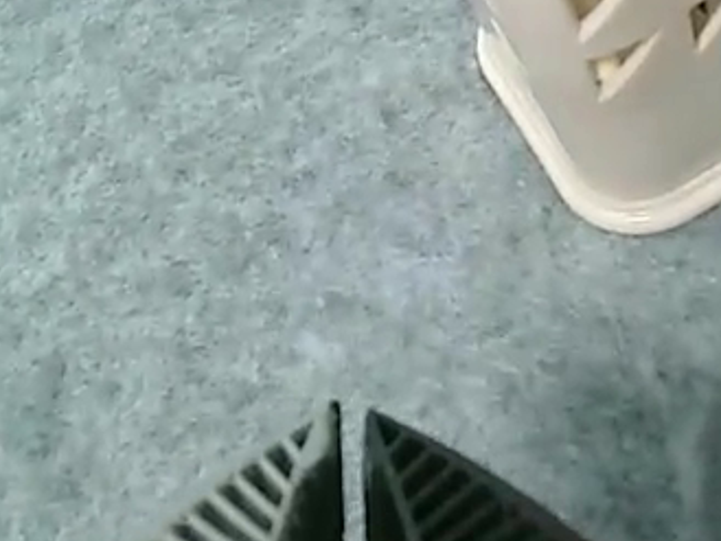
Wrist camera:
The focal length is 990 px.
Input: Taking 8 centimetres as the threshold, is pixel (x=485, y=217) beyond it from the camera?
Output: Yes
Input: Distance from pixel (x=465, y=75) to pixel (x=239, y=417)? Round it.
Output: 8 centimetres
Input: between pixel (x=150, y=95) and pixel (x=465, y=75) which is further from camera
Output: Pixel (x=150, y=95) is deeper.
